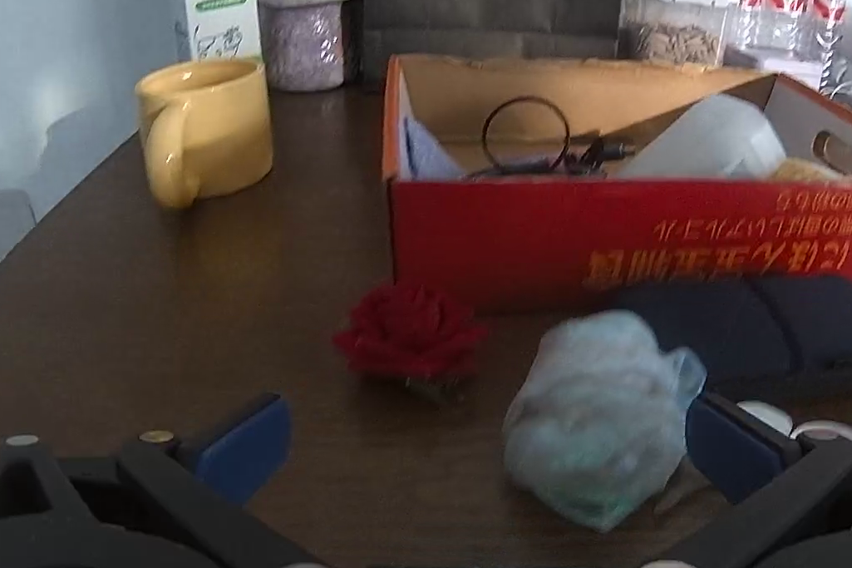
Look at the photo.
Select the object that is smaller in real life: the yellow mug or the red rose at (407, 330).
The red rose
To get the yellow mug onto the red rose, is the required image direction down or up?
Down
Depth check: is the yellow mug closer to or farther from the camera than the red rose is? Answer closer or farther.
Farther
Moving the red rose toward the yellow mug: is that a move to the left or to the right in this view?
Left
